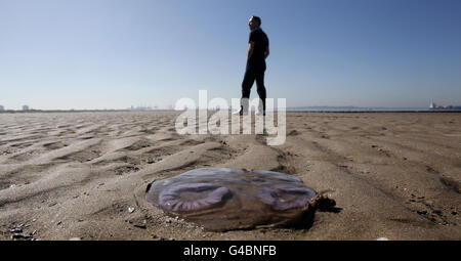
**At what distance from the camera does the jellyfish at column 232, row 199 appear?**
The depth is 42.8 centimeters.

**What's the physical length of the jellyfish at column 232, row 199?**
24.0 centimeters end to end.

